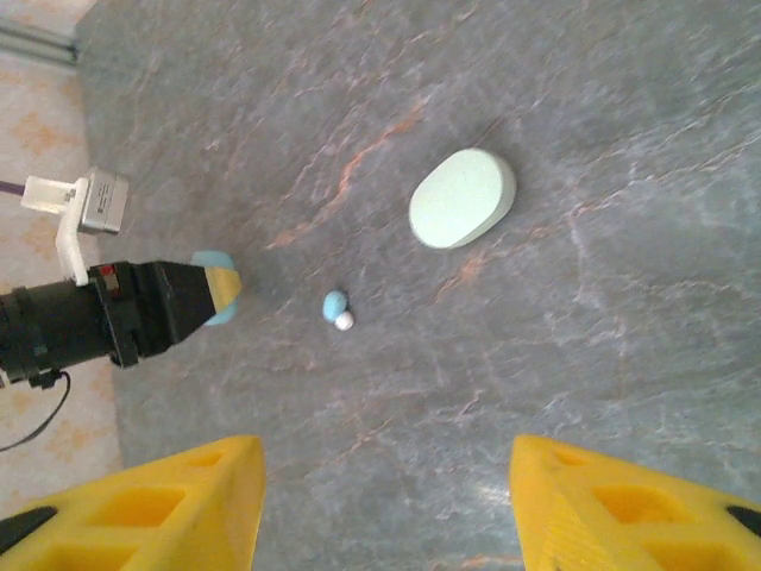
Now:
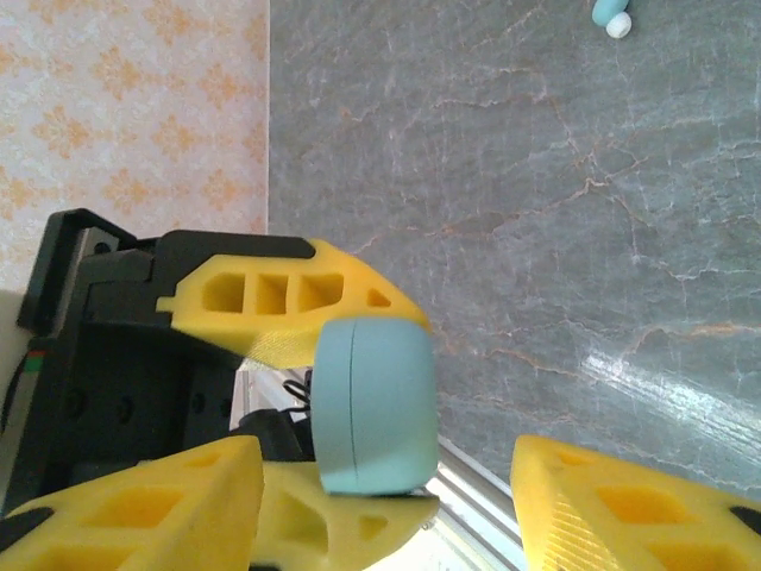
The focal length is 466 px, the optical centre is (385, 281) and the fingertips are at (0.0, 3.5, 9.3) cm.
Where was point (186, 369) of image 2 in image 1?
out of view
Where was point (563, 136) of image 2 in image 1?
[333, 398]
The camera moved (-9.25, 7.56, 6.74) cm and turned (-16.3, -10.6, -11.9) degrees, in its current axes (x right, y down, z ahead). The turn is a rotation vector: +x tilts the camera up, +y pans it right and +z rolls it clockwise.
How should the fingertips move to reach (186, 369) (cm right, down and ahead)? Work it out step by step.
In image 1: out of view, so can't triangulate
Depth: about 14.5 cm
Right of the camera = (x - centre x) * depth / focal length = (186 - 385) * 14.5 / 466 = -6.2 cm
Down from the camera = (y - centre y) * depth / focal length = (369 - 281) * 14.5 / 466 = 2.7 cm
Offset = (right, down, depth) - fingertips = (-6.2, 2.7, 14.5) - (0.0, 3.5, 9.3) = (-6.2, -0.8, 5.2) cm
Between the fingers? no
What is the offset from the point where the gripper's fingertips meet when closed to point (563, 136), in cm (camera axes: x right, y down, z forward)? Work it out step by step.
In image 1: (333, 398)
Lens distortion: small
Corrected for the turn = (333, 398) rotated by (16.3, 10.6, 11.9) degrees = (411, 259)
Disparity in x = 411 - 563 = -152 px
Pixels from centre = 411 - 385 = 26 px
Depth = (focal length * move right - pixels from centre * move ahead) / disparity = (466 * (-9.25) - 26 * 6.74) / (-152) = (-4310.5 - 175.24) / (-152) = -4485.74 / (-152) = 29.5 cm
Right of the camera = (x - centre x) * depth / focal length = (563 - 385) * 29.5 / 466 = 11.3 cm
Down from the camera = (y - centre y) * depth / focal length = (136 - 281) * 29.5 / 466 = -9.2 cm
Offset = (right, down, depth) - fingertips = (11.3, -9.2, 29.5) - (0.0, 3.5, 9.3) = (11.3, -12.7, 20.2) cm
Between the fingers? no
